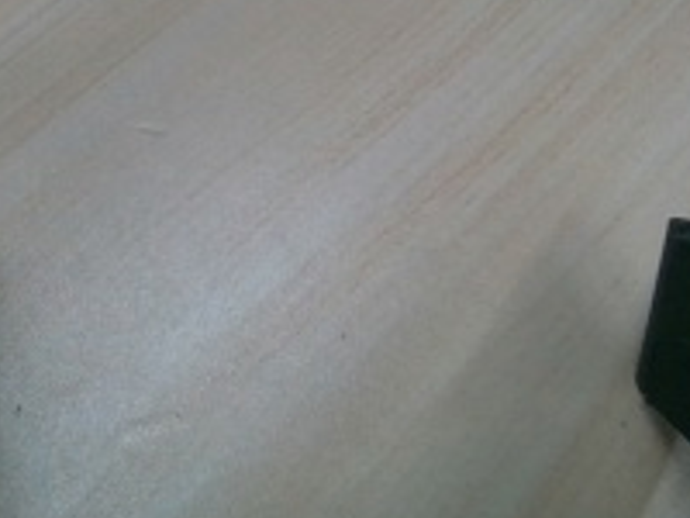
(1) Please identify which of the surface at (401, 488) and the surface at (505, 5) is nearest the camera.
Solution: surface at (401, 488)
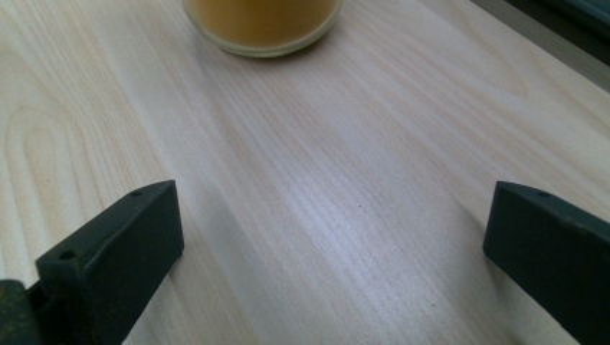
(2) Please identify which of the surface at (346, 203) and the surface at (163, 76) is nearest the camera.
Solution: surface at (346, 203)
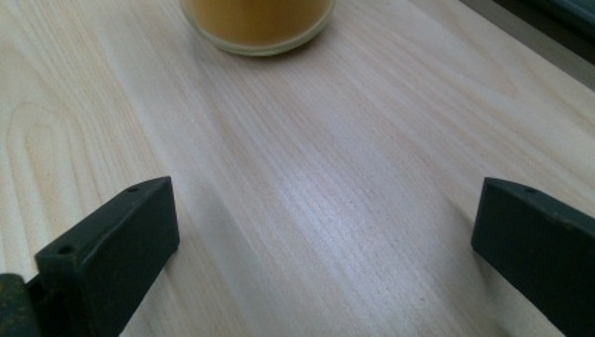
(3) Please identify which of the surface at (14, 134) and the surface at (90, 301) is nearest the camera.
Solution: surface at (90, 301)
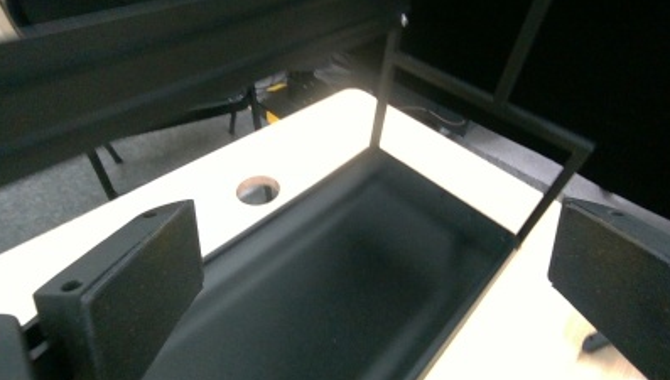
(4) Please identify which of the surface at (458, 279) and the surface at (171, 362) is nearest the camera.
Solution: surface at (171, 362)
